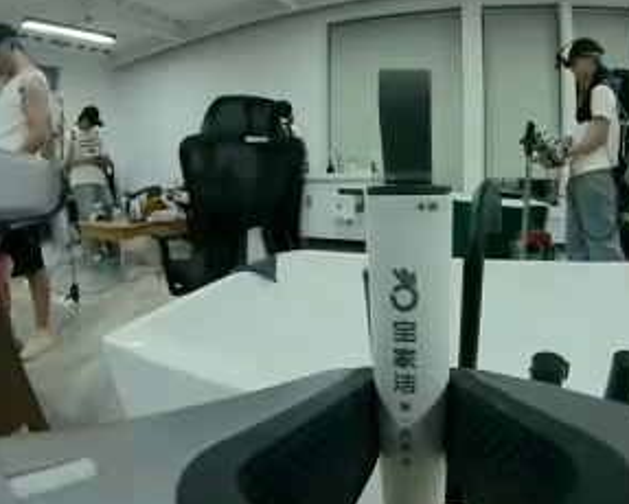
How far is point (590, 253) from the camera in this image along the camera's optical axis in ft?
4.234

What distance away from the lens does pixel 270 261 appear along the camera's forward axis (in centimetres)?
116.0

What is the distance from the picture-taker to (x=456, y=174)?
3.003 meters

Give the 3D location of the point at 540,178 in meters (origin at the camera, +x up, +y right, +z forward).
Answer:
(0.677, 2.154, 2.635)

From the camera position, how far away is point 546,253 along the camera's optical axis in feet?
5.374

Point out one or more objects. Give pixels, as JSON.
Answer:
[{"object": "white bathtub", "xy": [261, 325]}]

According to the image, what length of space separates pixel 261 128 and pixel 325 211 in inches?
77.56

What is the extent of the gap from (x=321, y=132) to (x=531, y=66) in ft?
7.511

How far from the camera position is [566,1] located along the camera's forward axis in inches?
75.76

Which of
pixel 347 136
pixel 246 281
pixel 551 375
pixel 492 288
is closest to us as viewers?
pixel 551 375

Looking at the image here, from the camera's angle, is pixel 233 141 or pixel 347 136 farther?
pixel 347 136

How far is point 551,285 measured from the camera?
78.0cm

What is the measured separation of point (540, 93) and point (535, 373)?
319.3 cm

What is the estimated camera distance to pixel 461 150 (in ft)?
9.553

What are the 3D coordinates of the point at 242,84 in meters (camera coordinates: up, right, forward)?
(1.973, -0.956, 3.796)

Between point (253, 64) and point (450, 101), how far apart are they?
2377 mm

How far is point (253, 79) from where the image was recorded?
3712 mm

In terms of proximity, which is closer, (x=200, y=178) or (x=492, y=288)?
(x=492, y=288)
